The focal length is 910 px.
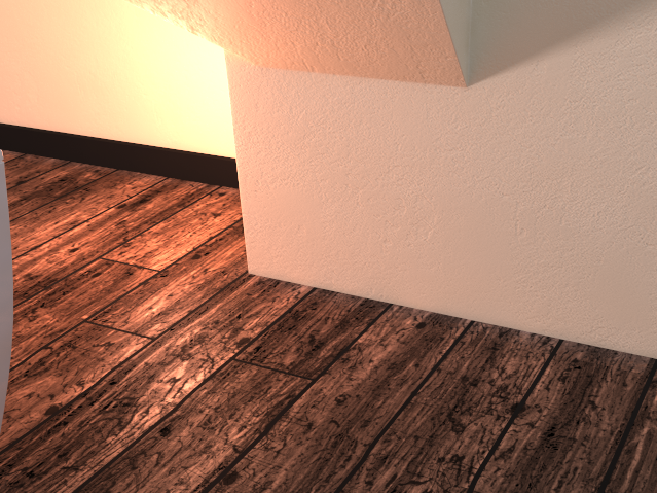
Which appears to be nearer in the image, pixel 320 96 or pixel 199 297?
pixel 320 96

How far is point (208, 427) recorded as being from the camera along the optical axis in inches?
70.6

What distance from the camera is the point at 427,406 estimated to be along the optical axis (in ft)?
6.00

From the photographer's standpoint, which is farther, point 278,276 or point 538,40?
point 278,276

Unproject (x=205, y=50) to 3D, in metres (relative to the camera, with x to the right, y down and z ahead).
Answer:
(-0.37, -0.59, 2.83)

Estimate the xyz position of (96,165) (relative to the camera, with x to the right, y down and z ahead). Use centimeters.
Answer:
(-81, -28, 324)

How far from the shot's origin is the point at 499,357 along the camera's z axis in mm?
1983

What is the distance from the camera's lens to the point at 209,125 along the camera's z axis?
295cm

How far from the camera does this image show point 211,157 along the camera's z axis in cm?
298

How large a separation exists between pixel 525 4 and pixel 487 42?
105 millimetres

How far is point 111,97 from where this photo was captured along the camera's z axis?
10.2ft

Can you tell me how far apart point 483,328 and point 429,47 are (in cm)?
67

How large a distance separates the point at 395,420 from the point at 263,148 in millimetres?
762

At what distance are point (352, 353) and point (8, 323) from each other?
809 mm

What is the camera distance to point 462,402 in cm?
183

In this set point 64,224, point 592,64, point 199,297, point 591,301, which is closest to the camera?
point 592,64

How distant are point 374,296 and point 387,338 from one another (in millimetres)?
187

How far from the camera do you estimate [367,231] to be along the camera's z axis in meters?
2.16

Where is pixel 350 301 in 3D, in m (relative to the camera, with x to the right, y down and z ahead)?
(0.05, 0.14, 2.25)

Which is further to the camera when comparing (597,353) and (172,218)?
(172,218)

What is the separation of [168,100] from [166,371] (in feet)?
4.10

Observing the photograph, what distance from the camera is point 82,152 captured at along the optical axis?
324cm

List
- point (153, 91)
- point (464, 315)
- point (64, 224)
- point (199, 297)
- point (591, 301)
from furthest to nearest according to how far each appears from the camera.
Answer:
1. point (153, 91)
2. point (64, 224)
3. point (199, 297)
4. point (464, 315)
5. point (591, 301)
